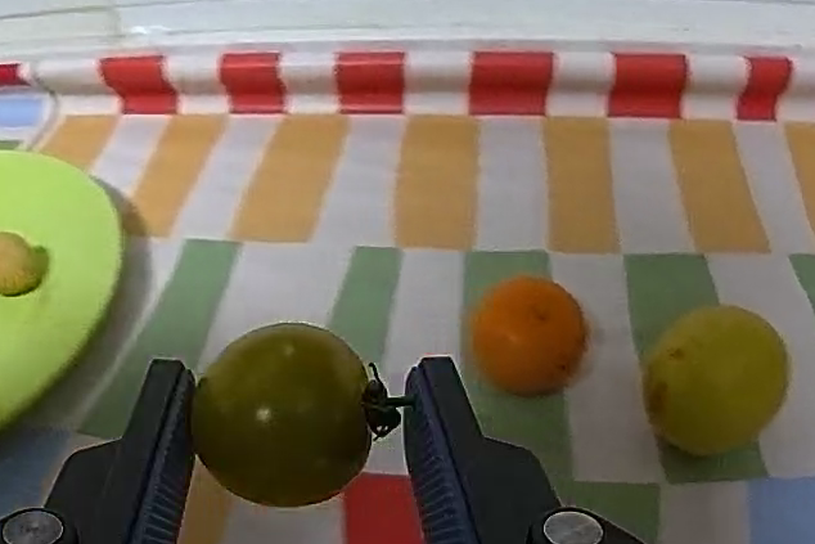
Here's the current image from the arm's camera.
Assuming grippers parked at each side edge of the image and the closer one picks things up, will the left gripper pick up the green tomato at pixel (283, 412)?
yes

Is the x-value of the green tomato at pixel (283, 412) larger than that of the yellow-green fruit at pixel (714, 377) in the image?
no

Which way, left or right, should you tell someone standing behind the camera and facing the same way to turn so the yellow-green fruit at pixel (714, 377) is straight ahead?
right

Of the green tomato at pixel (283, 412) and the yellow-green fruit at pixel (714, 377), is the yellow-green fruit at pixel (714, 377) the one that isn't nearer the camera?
yes

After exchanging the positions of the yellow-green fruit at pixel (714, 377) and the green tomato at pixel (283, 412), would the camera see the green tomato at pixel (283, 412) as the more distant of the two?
yes

